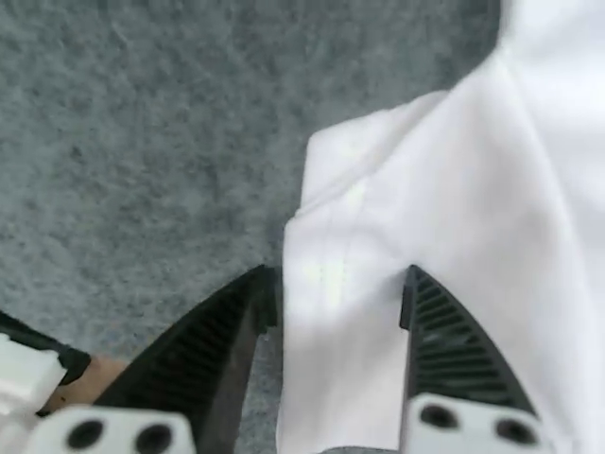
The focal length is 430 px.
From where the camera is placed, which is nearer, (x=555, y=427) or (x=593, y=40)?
(x=593, y=40)

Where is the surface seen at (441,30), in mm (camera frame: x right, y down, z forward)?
(30, -40, 89)

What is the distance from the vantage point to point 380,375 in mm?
135

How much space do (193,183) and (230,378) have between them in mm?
48

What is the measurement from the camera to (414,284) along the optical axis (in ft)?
0.37

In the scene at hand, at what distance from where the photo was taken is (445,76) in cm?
9.4

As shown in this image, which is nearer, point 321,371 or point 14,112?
point 14,112

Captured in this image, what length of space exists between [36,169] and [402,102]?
0.09m

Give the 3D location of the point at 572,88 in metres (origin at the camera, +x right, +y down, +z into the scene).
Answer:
(0.060, -0.029, 0.094)

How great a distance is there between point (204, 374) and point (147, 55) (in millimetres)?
70

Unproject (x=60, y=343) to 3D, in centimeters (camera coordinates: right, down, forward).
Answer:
(-7.3, 3.7, 13.3)

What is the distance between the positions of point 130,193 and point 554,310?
118 millimetres

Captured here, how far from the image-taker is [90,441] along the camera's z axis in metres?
0.07

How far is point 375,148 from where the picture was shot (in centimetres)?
10.3

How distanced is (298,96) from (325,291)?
0.178 ft

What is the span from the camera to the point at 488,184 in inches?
4.17

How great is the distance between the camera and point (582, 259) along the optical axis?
0.366 feet

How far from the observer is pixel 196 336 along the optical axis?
0.10 meters

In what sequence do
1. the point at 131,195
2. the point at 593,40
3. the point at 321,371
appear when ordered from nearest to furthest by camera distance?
the point at 593,40
the point at 131,195
the point at 321,371

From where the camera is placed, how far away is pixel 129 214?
0.369 ft

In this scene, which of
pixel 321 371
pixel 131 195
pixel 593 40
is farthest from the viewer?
pixel 321 371

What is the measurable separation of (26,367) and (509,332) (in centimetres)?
14.1

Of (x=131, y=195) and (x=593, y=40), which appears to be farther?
(x=131, y=195)
